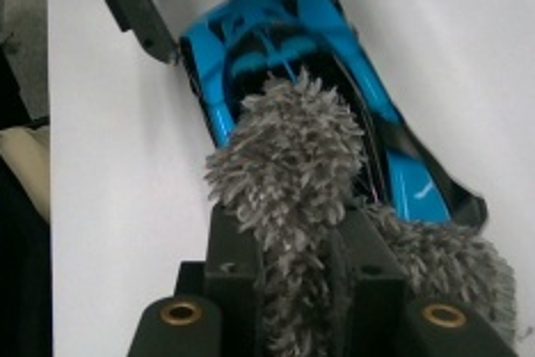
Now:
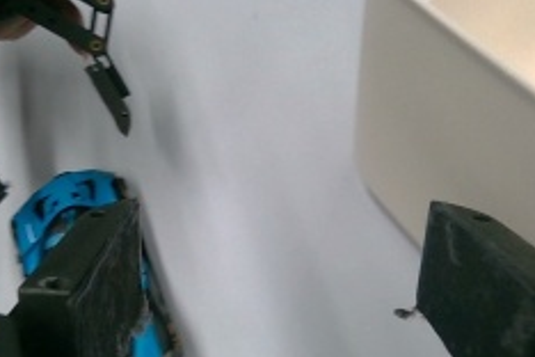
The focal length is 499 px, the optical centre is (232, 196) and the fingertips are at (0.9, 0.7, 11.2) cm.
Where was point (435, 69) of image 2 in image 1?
out of view
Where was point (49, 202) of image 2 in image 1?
[229, 22]
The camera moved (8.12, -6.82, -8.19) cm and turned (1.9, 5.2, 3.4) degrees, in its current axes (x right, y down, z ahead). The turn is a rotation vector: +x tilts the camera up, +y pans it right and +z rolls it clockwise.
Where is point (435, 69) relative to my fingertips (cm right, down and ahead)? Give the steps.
Same point in image 1: out of view, so can't triangulate
Estimated depth ≈ 16.8 cm
Right of the camera = (x - centre x) × depth / focal length = (435 - 232) × 16.8 / 499 = 6.8 cm
Down from the camera = (y - centre y) × depth / focal length = (69 - 196) × 16.8 / 499 = -4.3 cm
From the fingertips = (right, down, depth) - fingertips = (6.8, -4.3, 16.8) - (0.9, 0.7, 11.2) = (5.9, -5.0, 5.6) cm
If I closed now, would that point be between the fingertips? no
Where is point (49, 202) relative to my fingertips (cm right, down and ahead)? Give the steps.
Same point in image 1: (229, 22)
Lens distortion: small
Without the rotation = (229, 22) rotated by (-1.9, -5.2, -3.4) degrees = (174, 41)
Disparity in y = 41 - 202 = -161 px
Pixels from centre = 41 - 196 = -155 px
Depth = (focal length × move down - pixels from centre × move ahead) / disparity = (499 × (-6.82) - (-155) × (-8.19)) / (-161) = (-3403.18 - 1269.45) / (-161) = -4672.63 / (-161) = 29.0 cm
Right of the camera = (x - centre x) × depth / focal length = (49 - 232) × 29.0 / 499 = -10.6 cm
Down from the camera = (y - centre y) × depth / focal length = (202 - 196) × 29.0 / 499 = 0.3 cm
From the fingertips = (right, down, depth) - fingertips = (-10.6, 0.3, 29.0) - (0.9, 0.7, 11.2) = (-11.5, -0.4, 17.8) cm
If I closed now, would that point be between the fingertips? no
